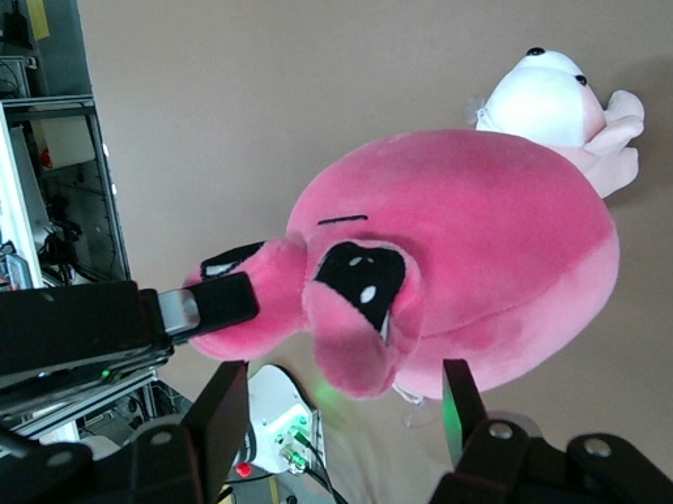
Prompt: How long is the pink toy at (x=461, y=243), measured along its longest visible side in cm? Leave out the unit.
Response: 18.6

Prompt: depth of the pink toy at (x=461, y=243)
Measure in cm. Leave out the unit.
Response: 22.0

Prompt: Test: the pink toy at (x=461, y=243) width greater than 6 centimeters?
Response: yes

